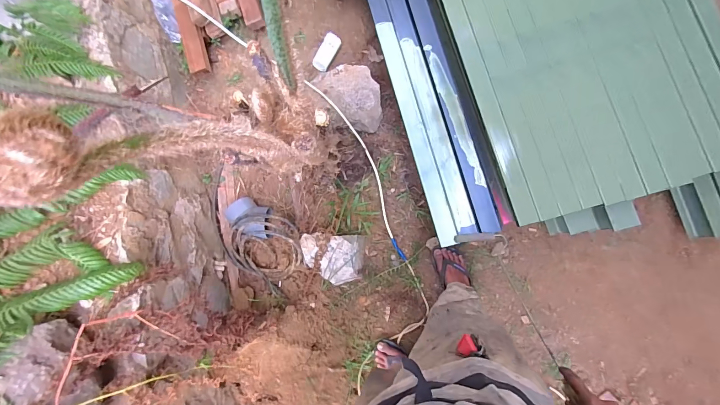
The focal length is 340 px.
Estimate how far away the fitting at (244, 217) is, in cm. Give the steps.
Opposite edges: (224, 212), (269, 212)
Physical span ≈ 17.3 cm
Apparent span = 269 - 224 = 45 px
Depth = focal length · physical span / apparent span = 340 · 17.3 / 45 = 130.7 cm
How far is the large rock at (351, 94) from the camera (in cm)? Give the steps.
Opposite edges: (320, 73), (376, 130)
Physical span ≈ 31.0 cm
Apparent span = √((376 - 320)² + (130 - 73)²) = 80 px
Depth = focal length · physical span / apparent span = 340 · 31.0 / 80 = 131.8 cm
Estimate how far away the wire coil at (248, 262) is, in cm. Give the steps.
Opposite edges: (223, 233), (300, 264)
Physical span ≈ 31.1 cm
Apparent span = √((300 - 223)² + (264 - 233)²) = 83 px
Depth = focal length · physical span / apparent span = 340 · 31.1 / 83 = 127.4 cm
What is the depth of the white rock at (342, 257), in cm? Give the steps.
Opposite edges: (342, 235), (342, 284)
Physical span ≈ 17.8 cm
Apparent span = 284 - 235 = 49 px
Depth = focal length · physical span / apparent span = 340 · 17.8 / 49 = 123.5 cm
